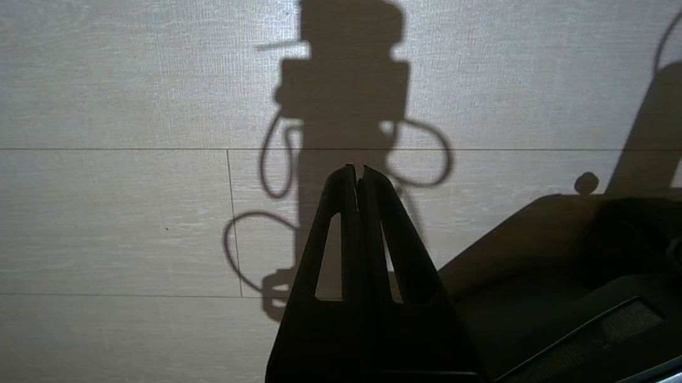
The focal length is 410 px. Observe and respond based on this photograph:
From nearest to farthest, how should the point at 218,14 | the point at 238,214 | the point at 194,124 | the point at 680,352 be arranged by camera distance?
the point at 680,352, the point at 218,14, the point at 194,124, the point at 238,214

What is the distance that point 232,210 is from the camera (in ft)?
1.535

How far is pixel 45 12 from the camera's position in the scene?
38.2cm

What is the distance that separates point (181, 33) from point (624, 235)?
482 mm

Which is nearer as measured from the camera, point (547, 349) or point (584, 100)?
point (547, 349)

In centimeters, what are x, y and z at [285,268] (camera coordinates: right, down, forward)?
(-6.9, 9.4, 50.1)

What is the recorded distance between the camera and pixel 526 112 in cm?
43.6

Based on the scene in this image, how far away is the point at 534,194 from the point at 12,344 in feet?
2.330

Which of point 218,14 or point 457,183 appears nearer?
point 218,14

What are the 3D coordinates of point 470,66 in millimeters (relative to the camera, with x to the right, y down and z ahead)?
(128, -125, 416)

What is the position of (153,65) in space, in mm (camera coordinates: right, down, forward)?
(-188, -127, 404)

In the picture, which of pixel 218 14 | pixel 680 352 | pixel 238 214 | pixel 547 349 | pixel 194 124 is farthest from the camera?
pixel 238 214

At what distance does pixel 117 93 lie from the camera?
413 millimetres

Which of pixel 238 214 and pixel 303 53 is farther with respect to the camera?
pixel 238 214

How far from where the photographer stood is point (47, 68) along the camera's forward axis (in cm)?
40.2

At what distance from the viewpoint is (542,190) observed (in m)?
0.471

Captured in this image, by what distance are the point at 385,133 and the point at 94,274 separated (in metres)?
0.398

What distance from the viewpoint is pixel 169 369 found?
560 mm

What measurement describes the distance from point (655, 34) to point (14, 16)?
0.620 m

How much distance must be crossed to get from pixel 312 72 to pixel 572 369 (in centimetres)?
33.2

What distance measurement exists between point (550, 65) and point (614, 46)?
0.199 ft

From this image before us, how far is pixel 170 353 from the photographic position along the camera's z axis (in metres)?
0.548

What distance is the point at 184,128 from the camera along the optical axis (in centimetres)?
42.9
